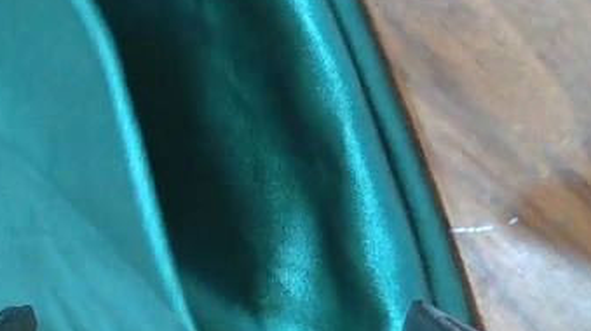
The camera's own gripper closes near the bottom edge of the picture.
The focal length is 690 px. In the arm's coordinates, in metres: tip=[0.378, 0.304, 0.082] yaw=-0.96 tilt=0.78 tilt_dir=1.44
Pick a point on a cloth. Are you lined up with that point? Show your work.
Cloth: at (119, 53)
Going straight down, the gripper lands at: (340, 239)
Offset right in the image ≈ -0.087 m
Offset up in the image ≈ 0.044 m
Image right, in the arm's axes = (cos(yaw), sin(yaw)) = (cos(-0.96), sin(-0.96)) = (0.574, -0.819)
Image up, in the arm's axes = (-sin(yaw), cos(yaw)) = (0.819, 0.574)
Move = offset right * image right + offset up * image up = -0.087 * (0.574, -0.819) + 0.044 * (0.819, 0.574) = (-0.014, 0.097) m
Goal = tip + move = (0.378, 0.304) + (-0.014, 0.097) = (0.364, 0.401) m
Distance to move = sqrt((-0.014)^2 + 0.097^2) = 0.098 m
Lined up (within 0.02 m)? 0.098 >= 0.02, so no
